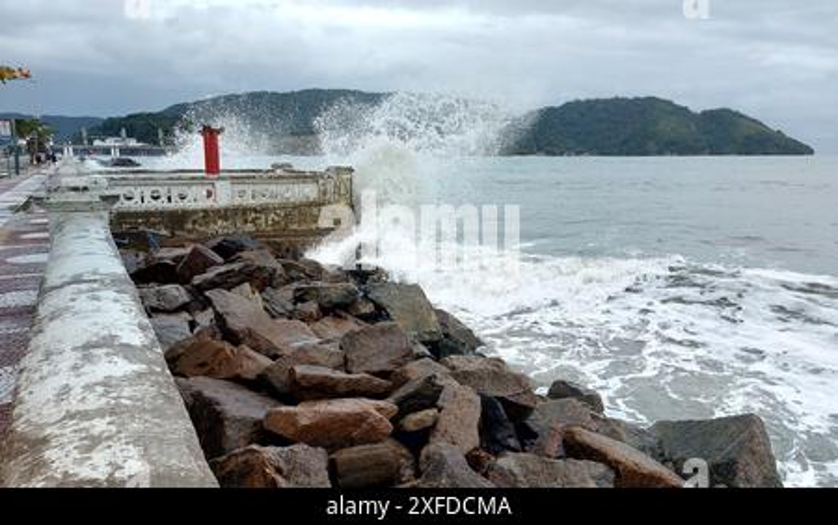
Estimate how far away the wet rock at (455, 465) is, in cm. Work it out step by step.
Edge pixels: (417, 482), (492, 483)
Actual span ≈ 38.5 cm
Span in the image = √((492 − 417)² + (483 − 482)²) = 75 px
Focal length ≈ 730 px
Depth = focal length × actual span / span in the image = 730 × 38.5 / 75 = 374.7 cm
